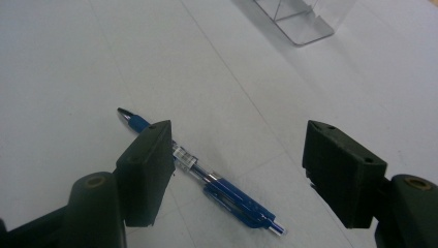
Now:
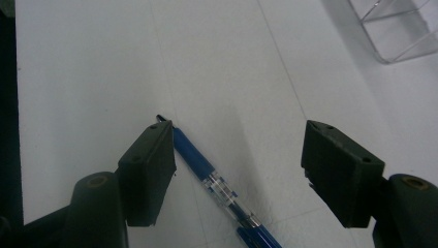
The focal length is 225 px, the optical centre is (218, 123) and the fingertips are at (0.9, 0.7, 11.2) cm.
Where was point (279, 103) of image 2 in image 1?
[222, 86]
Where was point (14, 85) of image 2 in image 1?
out of view
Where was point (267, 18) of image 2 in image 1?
[201, 27]
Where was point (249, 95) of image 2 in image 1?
[196, 83]
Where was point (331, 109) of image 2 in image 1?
[265, 83]
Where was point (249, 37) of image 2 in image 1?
[189, 42]
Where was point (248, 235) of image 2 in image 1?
[214, 189]
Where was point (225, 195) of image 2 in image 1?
[187, 159]
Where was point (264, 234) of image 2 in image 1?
[226, 184]
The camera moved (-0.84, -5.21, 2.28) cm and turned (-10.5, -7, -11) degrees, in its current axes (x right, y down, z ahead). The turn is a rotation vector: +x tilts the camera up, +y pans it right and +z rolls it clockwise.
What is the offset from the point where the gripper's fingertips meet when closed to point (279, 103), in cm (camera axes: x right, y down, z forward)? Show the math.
Same point in image 1: (222, 86)
Lens distortion: small
Corrected for the turn = (222, 86) rotated by (10.5, 7, 11) degrees = (262, 46)
Shift in y = 46 - 103 = -57 px
Pixels from centre = 46 - 123 = -77 px
Depth = (focal length * move down - pixels from centre * move ahead) / shift = (225 * (-5.21) - (-77) * 2.28) / (-57) = (-1172.25 - (-175.56)) / (-57) = -996.69 / (-57) = 17.5 cm
Right of the camera = (x - centre x) * depth / focal length = (279 - 218) * 17.5 / 225 = 4.7 cm
Down from the camera = (y - centre y) * depth / focal length = (103 - 123) * 17.5 / 225 = -1.6 cm
Offset = (right, down, depth) - fingertips = (4.7, -1.6, 17.5) - (0.9, 0.7, 11.2) = (3.8, -2.3, 6.3) cm
Between the fingers? no
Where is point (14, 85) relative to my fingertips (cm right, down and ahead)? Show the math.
Same point in image 1: out of view, so can't triangulate
Estimated depth ~ 16.5 cm
Right of the camera = (x - centre x) * depth / focal length = (14 - 218) * 16.5 / 225 = -15.0 cm
Down from the camera = (y - centre y) * depth / focal length = (85 - 123) * 16.5 / 225 = -2.8 cm
Offset = (right, down, depth) - fingertips = (-15.0, -2.8, 16.5) - (0.9, 0.7, 11.2) = (-15.9, -3.5, 5.3) cm
Between the fingers? no
